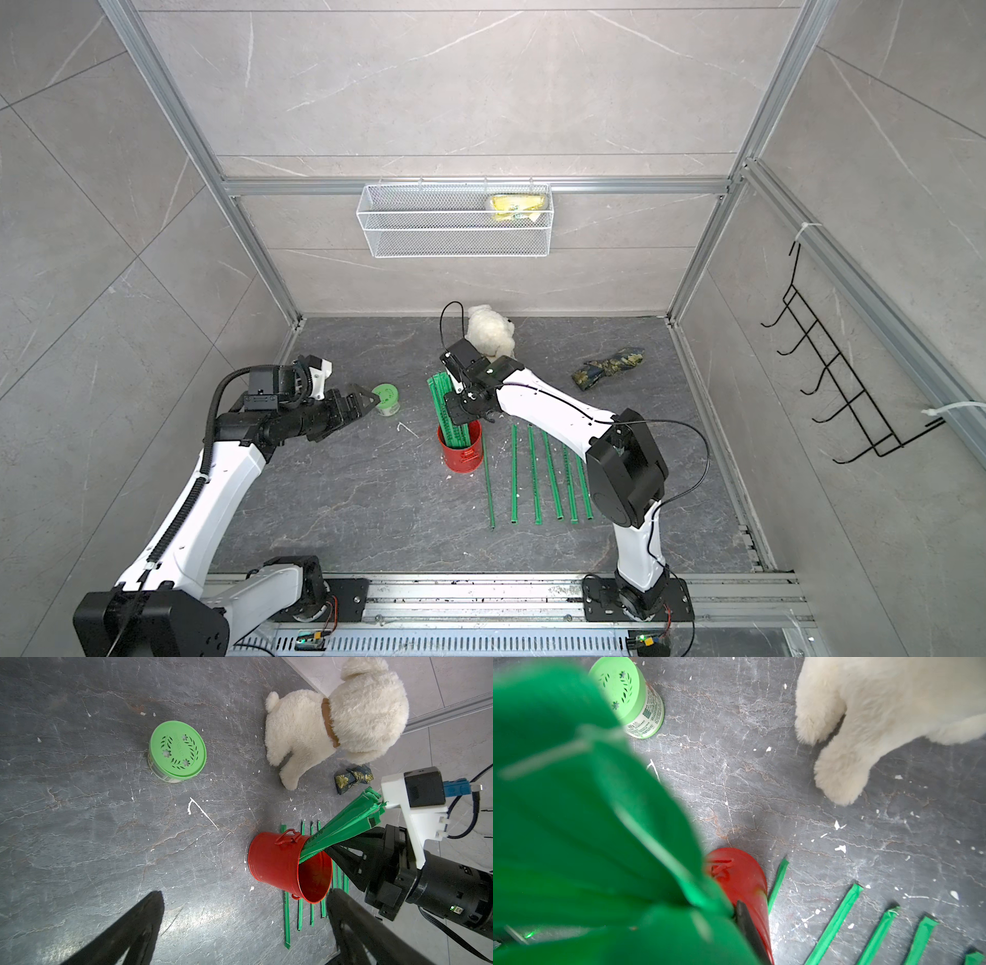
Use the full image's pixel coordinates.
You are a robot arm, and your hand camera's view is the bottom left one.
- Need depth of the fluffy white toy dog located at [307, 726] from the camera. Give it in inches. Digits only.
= 12.2
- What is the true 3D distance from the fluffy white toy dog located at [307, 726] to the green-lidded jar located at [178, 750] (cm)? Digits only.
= 22.7
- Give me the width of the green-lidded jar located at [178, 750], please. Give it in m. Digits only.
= 0.068
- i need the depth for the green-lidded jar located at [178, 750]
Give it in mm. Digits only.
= 213
